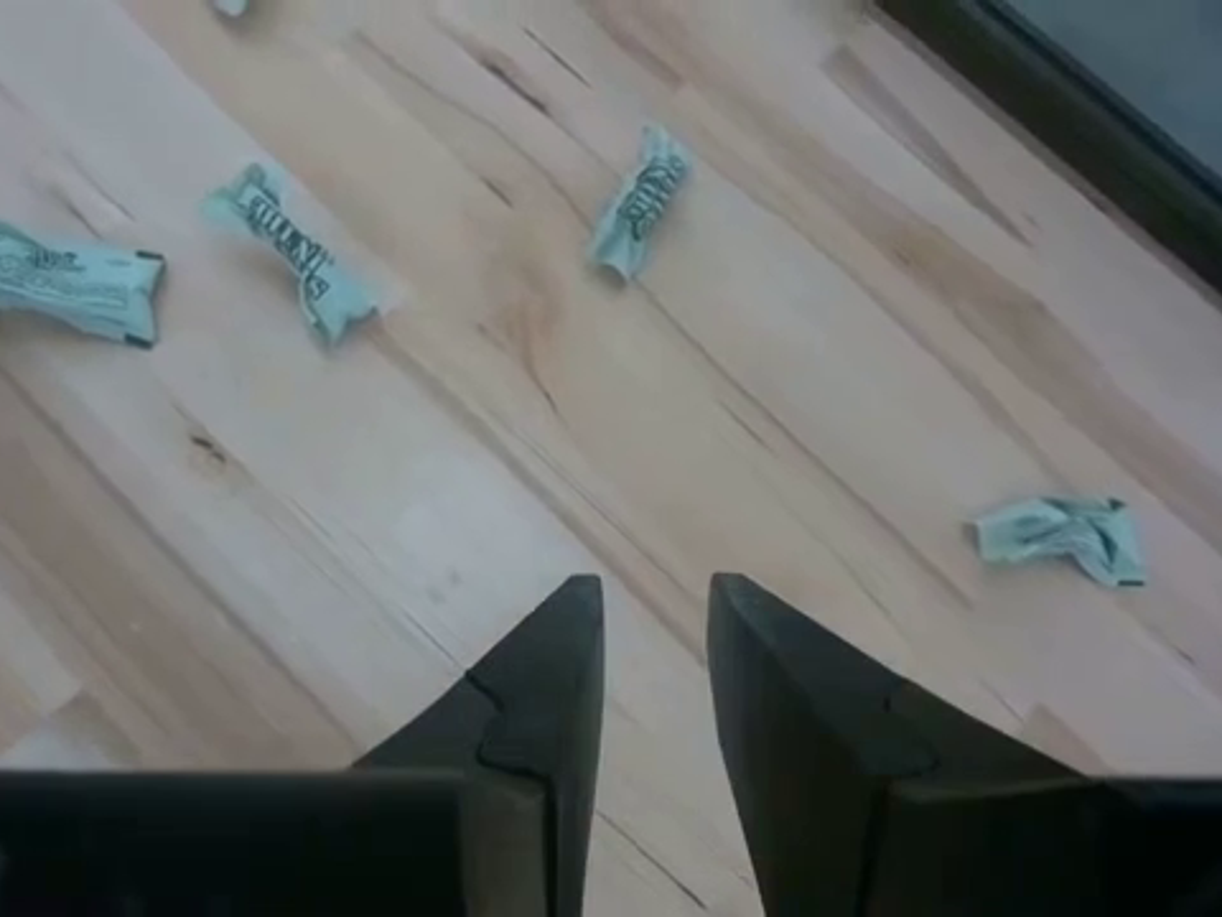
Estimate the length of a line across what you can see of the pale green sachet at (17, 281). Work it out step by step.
True size ~ 2.1 cm
Edges: (11, 310), (27, 235)
Apparent size = sqrt((27 - 11)**2 + (310 - 235)**2) = 77 px
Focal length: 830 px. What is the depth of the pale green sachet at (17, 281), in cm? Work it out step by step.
Depth = focal length * true size / apparent size = 830 * 2.1 / 77 = 22.6 cm
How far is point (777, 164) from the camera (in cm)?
28.9
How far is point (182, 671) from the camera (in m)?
0.200
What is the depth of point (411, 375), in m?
0.237
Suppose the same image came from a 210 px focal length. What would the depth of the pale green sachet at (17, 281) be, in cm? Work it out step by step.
Depth = focal length * true size / apparent size = 210 * 2.1 / 77 = 5.7 cm
